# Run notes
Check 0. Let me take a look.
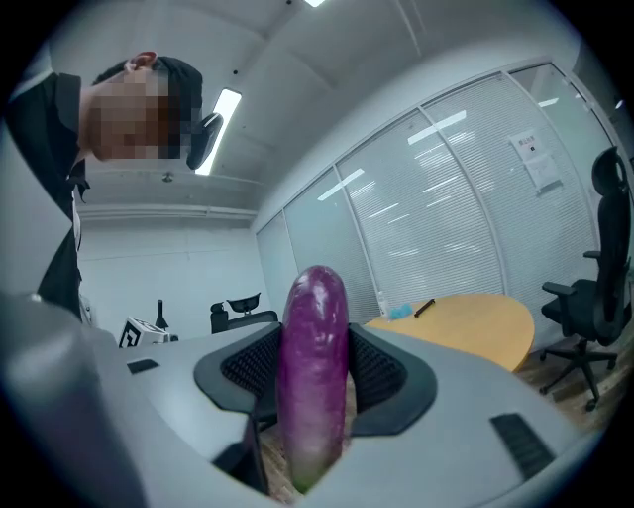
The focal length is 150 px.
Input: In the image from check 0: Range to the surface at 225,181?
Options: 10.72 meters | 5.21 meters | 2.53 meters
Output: 2.53 meters
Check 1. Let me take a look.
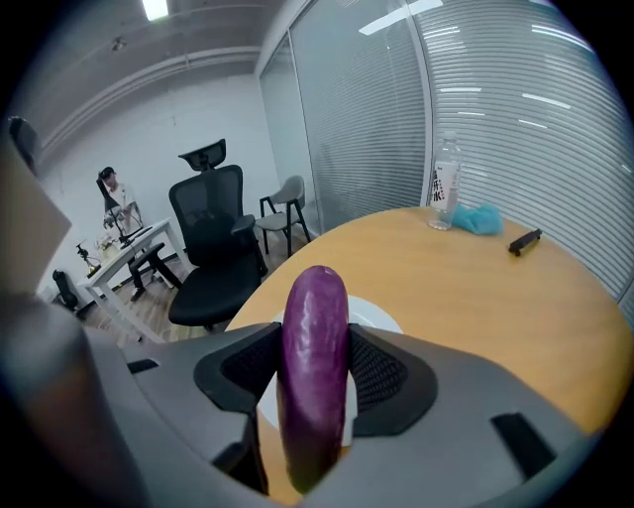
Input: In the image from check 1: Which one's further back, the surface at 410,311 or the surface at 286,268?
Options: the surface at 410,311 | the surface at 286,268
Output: the surface at 286,268
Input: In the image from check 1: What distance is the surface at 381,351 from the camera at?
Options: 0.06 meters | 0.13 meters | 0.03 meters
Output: 0.06 meters
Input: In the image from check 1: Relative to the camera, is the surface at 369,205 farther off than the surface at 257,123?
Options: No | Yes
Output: No
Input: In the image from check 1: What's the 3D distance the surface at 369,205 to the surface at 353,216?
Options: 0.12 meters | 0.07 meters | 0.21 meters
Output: 0.21 meters
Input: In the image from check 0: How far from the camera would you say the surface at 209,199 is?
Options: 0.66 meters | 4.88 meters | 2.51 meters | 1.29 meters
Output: 2.51 meters
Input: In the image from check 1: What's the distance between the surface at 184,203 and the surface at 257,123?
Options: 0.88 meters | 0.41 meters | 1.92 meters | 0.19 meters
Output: 1.92 meters
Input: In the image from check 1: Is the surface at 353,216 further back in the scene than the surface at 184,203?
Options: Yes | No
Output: Yes
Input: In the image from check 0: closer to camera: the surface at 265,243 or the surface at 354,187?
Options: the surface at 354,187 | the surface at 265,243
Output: the surface at 354,187
